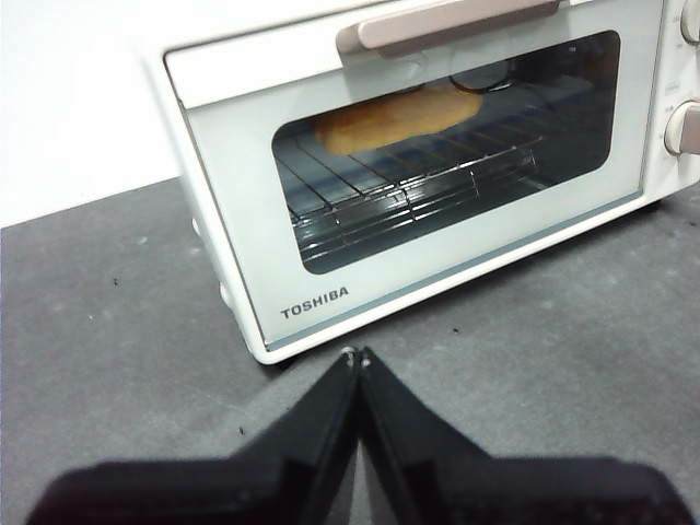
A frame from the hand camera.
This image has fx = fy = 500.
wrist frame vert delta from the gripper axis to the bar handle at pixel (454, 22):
9.3 centimeters up.
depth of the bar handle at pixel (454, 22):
21.4 centimeters.
